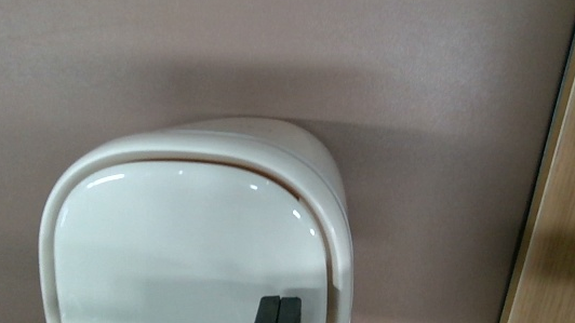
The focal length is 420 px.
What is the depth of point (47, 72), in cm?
29.3
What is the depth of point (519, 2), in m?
0.258
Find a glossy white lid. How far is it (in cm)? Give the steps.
Position in the image: (172, 227)
Opposite edges: (41, 270), (346, 227)
Size in the image = sqrt((346 - 41)^2 + (270 - 227)^2) = 308 px
Real size ≈ 12.9 cm
Distance = focal length * real size / size in the image = 420 * 12.9 / 308 = 17.6 cm
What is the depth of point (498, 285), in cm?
29.9
